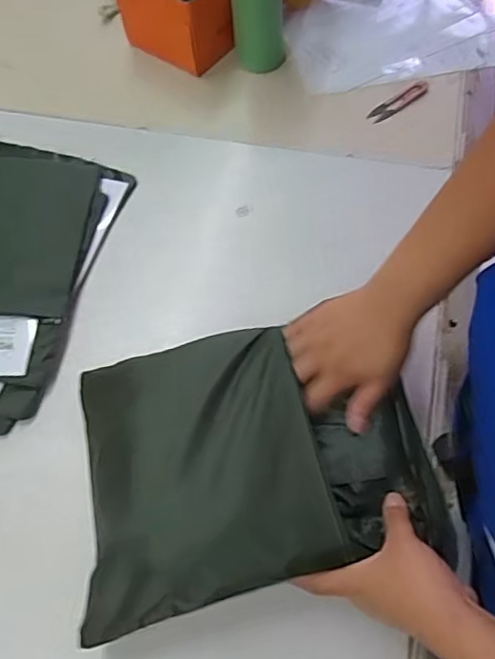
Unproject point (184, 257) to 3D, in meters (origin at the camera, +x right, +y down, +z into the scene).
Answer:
(-0.075, -0.086, 0.681)

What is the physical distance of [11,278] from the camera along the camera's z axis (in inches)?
25.47

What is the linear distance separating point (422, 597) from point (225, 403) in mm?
212

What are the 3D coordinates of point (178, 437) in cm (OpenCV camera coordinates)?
(-6.1, 9.5, 51.5)

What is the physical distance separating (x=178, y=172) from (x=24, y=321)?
0.905ft

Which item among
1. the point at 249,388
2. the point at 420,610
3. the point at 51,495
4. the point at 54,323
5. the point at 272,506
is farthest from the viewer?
the point at 54,323

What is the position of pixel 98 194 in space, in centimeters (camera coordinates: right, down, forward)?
(-18.8, -17.0, 71.9)

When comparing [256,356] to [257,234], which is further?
[257,234]

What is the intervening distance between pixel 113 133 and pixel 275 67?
267 mm

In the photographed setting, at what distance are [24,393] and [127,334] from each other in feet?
0.390

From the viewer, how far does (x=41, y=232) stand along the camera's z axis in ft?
2.240

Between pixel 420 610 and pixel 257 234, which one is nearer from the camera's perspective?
pixel 420 610

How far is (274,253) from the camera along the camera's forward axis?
69.6 cm

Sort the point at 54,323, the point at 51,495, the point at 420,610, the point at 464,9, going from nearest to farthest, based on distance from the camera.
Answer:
the point at 420,610 < the point at 51,495 < the point at 54,323 < the point at 464,9

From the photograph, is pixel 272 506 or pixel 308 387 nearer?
pixel 272 506

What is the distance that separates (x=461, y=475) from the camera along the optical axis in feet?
1.600

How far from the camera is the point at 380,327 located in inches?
19.25

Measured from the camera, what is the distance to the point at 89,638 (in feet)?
1.521

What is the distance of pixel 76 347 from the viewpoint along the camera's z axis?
0.621 metres

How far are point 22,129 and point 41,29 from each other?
25.0cm

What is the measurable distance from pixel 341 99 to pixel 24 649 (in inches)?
29.37

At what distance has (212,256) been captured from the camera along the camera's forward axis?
686mm

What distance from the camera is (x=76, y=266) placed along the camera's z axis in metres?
0.664
